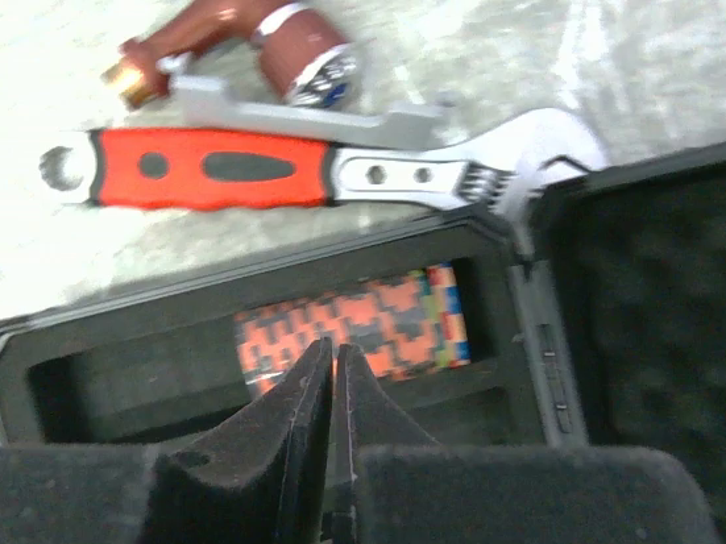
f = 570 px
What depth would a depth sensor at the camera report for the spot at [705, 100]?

10.9 inches.

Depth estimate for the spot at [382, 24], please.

10.4 inches.

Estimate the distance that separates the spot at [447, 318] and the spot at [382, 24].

5.7 inches.

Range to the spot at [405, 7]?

10.4 inches.

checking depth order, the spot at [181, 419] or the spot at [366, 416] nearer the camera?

The spot at [366, 416].

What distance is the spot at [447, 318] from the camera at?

7.9 inches.

